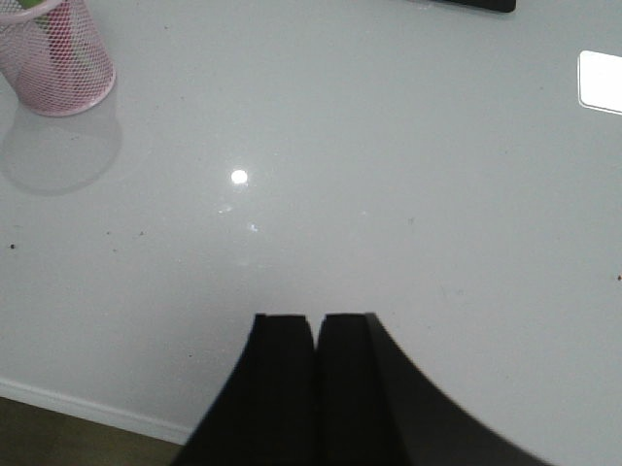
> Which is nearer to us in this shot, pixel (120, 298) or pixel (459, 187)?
Pixel (120, 298).
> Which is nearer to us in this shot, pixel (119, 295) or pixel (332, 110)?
Pixel (119, 295).
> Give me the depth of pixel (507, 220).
Looks like 36.3 cm.
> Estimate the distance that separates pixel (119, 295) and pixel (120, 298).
My estimate is 0.2 cm.
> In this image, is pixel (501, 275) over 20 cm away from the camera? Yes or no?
Yes.
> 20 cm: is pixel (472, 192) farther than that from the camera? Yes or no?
Yes.
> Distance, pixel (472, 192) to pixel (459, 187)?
My estimate is 1.1 cm.
